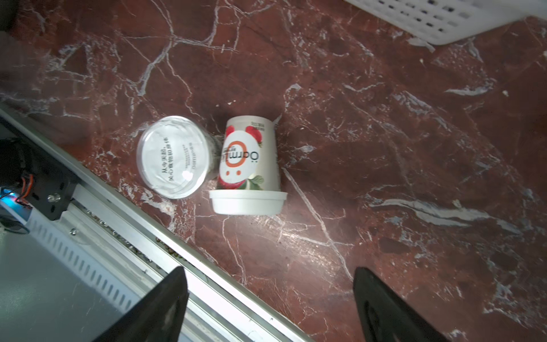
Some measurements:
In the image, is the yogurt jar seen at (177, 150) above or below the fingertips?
The yogurt jar seen at (177, 150) appears above the fingertips in the image.
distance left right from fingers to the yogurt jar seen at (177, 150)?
0.086 metres left or so.
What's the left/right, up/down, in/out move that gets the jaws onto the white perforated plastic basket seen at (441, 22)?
I'd say 0.127 metres right, 0.115 metres up and 0.111 metres forward.
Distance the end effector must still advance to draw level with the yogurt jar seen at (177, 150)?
0.104 metres ahead.
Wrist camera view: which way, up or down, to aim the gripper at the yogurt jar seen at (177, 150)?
Go up.
